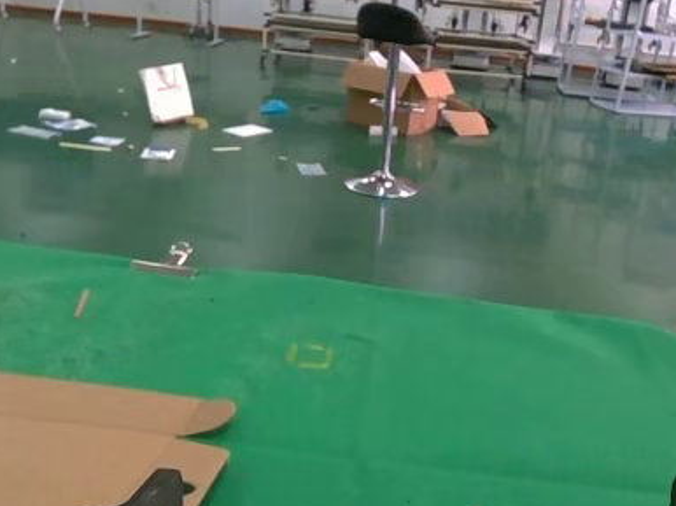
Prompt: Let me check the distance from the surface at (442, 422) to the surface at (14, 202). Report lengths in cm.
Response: 263.6 centimeters

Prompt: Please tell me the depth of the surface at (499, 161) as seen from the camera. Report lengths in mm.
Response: 3635 millimeters

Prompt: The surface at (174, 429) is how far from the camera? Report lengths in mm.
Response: 541 millimeters

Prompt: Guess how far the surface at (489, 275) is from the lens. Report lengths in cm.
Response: 241.7 centimeters

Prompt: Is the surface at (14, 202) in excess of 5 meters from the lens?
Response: No

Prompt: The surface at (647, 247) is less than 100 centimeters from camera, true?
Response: No

